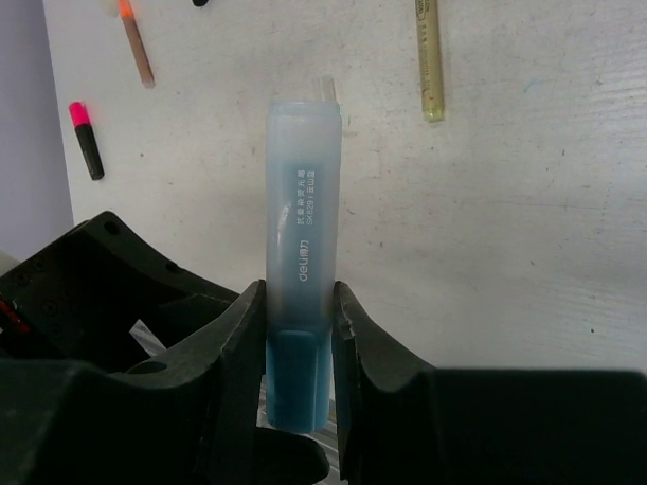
true distance the spot at <262, 461> to the spot at <392, 168> (mm): 195
true distance the spot at <115, 34> to the spot at <220, 375> (mm): 534
true distance the spot at <523, 40> to the spot at <635, 75> (mm): 53
the spot at <220, 375> camera range (mm): 73
depth to the spot at <523, 40> (mm): 210
range to the spot at <115, 34> (mm): 479
the spot at <635, 75> vs the spot at <262, 461> farther: spot at <635, 75>
